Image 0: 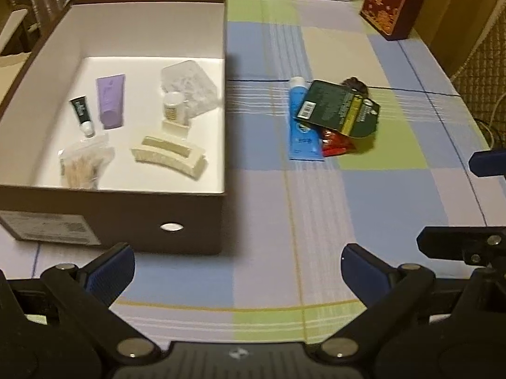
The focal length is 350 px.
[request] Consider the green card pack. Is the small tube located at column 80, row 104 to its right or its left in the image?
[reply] Left.
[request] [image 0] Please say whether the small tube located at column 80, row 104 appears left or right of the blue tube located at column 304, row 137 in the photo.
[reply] Left.
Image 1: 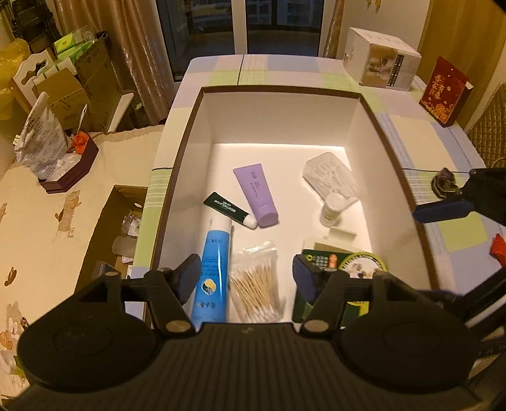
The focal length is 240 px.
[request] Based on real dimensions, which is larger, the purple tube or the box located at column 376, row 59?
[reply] The box.
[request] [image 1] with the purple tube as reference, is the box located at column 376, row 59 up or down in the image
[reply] Up.
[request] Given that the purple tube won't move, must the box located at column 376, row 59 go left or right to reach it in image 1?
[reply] Left.
